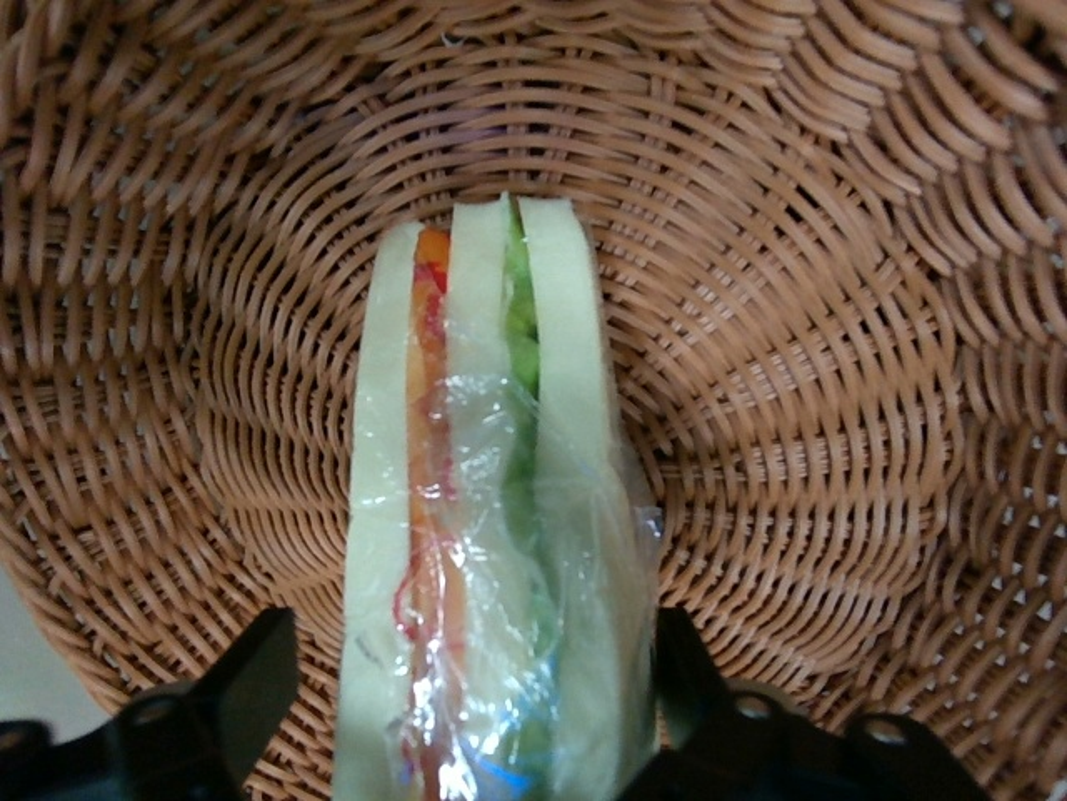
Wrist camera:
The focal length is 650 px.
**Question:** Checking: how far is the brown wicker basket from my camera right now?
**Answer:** 0.143 meters

